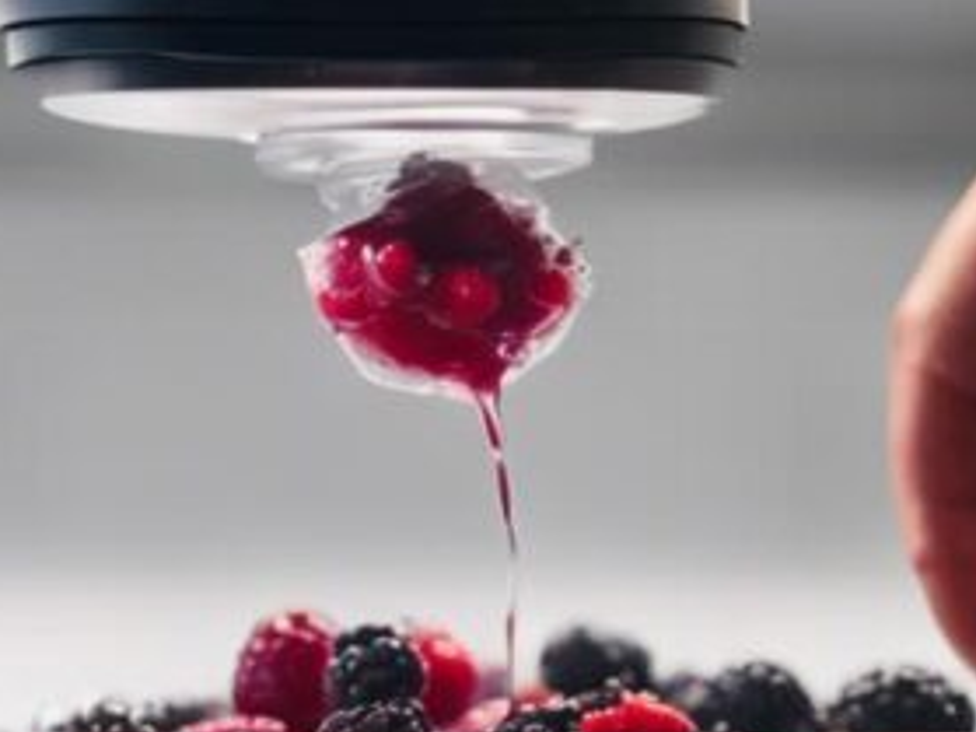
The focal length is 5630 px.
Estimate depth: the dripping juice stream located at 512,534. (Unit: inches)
35.5 in.
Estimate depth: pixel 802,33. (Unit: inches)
45.4 in.
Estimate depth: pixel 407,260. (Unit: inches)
34.0 in.
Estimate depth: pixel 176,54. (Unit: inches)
31.7 in.
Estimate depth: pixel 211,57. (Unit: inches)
31.6 in.
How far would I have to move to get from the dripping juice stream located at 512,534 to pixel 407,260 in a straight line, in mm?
58 mm.
